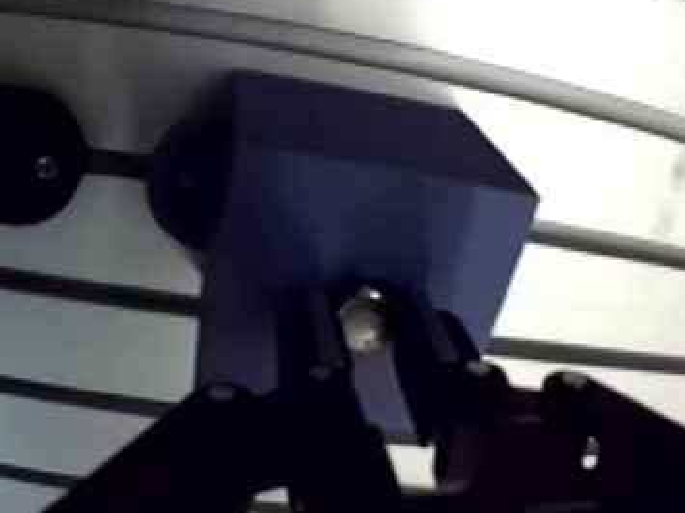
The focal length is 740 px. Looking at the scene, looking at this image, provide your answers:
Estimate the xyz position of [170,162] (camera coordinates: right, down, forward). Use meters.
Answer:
(-0.053, -0.029, 0.223)

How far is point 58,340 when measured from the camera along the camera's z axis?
259 mm

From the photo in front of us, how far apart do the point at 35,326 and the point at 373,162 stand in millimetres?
155

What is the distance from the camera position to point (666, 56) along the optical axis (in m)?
0.236

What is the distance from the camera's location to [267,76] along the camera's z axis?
0.721 feet

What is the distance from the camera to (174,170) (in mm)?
224

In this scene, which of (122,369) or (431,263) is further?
(122,369)

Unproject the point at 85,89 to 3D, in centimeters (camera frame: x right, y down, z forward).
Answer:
(-7.9, -5.3, 21.7)

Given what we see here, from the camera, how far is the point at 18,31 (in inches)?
8.05

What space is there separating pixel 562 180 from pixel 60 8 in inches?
6.98

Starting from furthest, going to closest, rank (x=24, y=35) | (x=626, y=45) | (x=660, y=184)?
1. (x=660, y=184)
2. (x=626, y=45)
3. (x=24, y=35)

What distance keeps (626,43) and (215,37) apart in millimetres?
137

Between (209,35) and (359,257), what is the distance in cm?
9.0

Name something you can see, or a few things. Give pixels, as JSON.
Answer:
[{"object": "small pale metallic bolt", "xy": [361, 321]}]

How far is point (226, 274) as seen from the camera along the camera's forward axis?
0.175 metres

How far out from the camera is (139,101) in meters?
0.222

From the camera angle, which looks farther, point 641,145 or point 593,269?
point 593,269

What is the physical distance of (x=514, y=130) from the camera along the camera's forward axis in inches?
9.54
